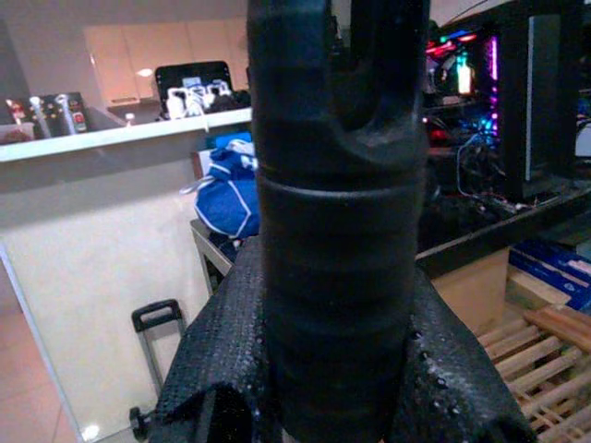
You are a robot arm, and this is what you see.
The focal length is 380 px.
more distant: pixel column 533, row 257 or pixel column 560, row 41: pixel column 533, row 257
more distant: pixel column 193, row 99 or pixel column 19, row 143: pixel column 193, row 99
more distant: pixel column 88, row 429 or pixel column 566, row 265: pixel column 88, row 429
pixel column 213, row 170 camera range (inches): 41.5
Distance (pixel column 88, row 429, pixel column 193, row 99) (inches): 48.5
est. distance pixel column 19, row 143 to pixel column 213, row 170 (inches): 20.7
